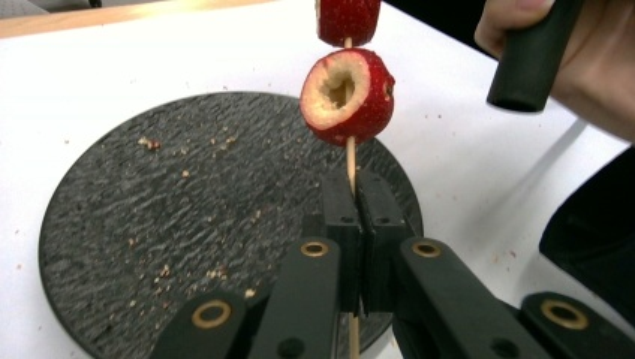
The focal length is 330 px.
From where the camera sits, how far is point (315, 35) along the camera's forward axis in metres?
0.41

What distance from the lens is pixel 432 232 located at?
22.3cm

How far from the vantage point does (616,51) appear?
0.13 m

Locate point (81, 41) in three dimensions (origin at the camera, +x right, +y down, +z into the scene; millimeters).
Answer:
(-234, -138, 320)

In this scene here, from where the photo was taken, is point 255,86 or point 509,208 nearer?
point 509,208

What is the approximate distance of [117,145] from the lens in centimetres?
20.7

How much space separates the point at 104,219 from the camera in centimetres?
17.4

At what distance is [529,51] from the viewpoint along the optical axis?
0.14 metres

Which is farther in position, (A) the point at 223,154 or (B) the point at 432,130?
(B) the point at 432,130

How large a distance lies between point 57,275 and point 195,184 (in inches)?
3.31

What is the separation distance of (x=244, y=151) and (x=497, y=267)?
188mm

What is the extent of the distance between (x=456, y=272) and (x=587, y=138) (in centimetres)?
37.8

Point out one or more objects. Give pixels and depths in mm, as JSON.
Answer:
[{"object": "plate", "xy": [150, 225], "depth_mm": 181}]

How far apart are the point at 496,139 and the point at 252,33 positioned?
11.59 inches

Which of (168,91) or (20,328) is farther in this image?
(168,91)

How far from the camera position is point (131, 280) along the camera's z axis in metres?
0.16

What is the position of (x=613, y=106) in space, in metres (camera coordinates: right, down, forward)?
(0.123, -0.030, 0.133)

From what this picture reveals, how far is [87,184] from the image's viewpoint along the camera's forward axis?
183 millimetres
